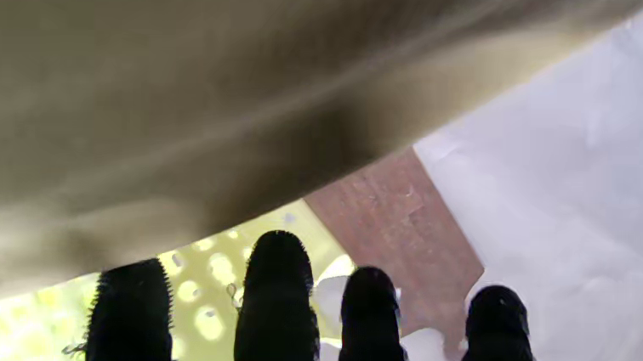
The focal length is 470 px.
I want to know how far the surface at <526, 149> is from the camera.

About 63.1 centimetres from the camera.

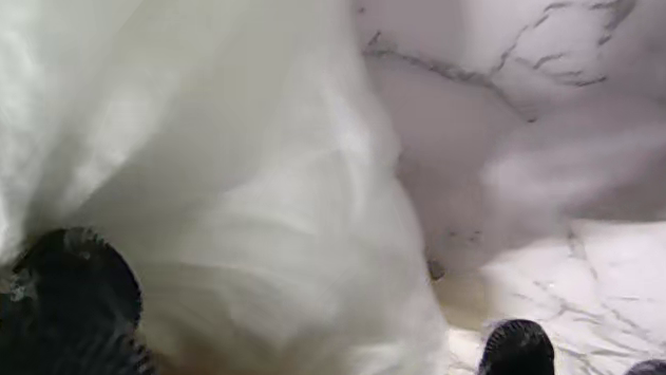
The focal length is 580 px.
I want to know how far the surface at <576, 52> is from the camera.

About 13.4 centimetres from the camera.

